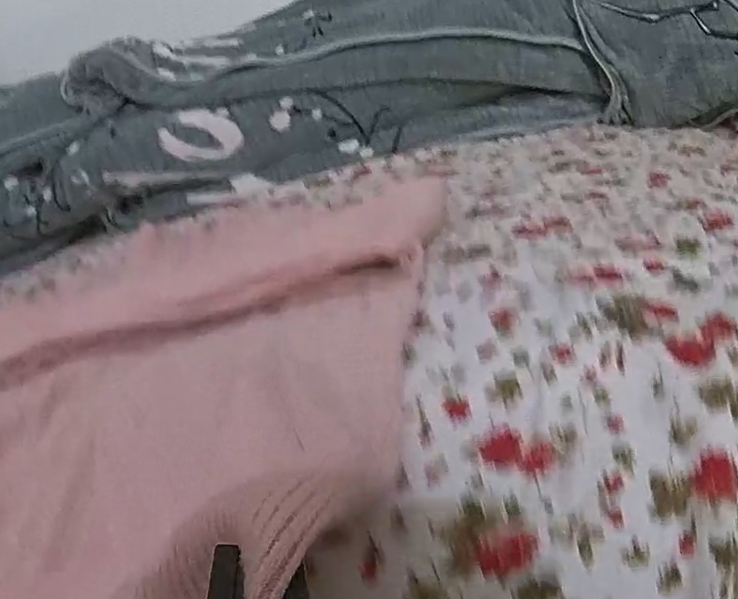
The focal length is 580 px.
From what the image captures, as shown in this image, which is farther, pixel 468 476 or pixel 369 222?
pixel 369 222

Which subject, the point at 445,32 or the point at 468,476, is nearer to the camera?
the point at 468,476

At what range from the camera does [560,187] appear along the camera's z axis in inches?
17.35

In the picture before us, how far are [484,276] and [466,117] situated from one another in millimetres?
351

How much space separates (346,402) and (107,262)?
1.458 feet

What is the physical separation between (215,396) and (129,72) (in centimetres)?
54.3

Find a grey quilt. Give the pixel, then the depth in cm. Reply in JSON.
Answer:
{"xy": [340, 87], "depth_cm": 60.4}

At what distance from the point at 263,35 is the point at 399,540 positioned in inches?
27.48

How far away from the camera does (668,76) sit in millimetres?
534

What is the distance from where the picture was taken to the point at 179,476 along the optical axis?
0.227 m

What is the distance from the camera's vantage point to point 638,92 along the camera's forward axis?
1.819ft

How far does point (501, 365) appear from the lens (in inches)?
9.53

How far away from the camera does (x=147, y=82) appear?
2.105ft

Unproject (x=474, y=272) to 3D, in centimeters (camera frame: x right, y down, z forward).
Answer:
(6.0, -1.6, 32.6)

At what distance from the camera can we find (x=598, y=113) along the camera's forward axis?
0.603m

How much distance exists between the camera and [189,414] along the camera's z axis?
10.34 inches

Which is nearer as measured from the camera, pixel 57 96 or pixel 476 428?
pixel 476 428

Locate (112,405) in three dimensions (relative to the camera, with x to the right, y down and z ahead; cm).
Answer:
(-13.7, 5.4, 28.4)
